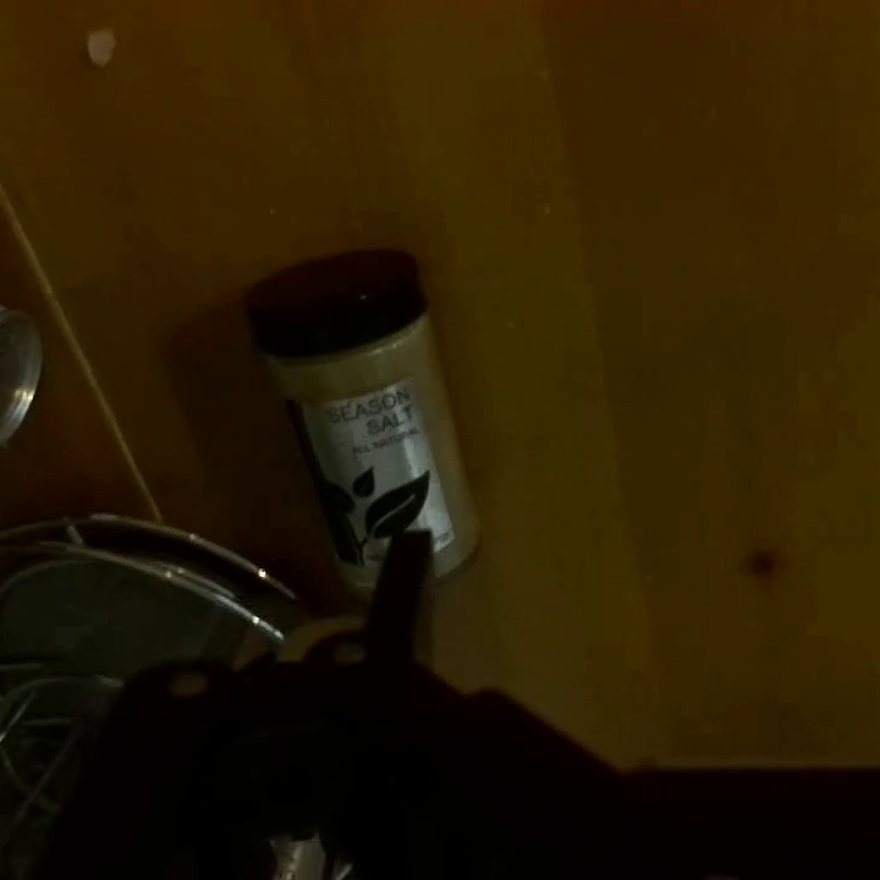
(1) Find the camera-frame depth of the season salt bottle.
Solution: 0.218 m
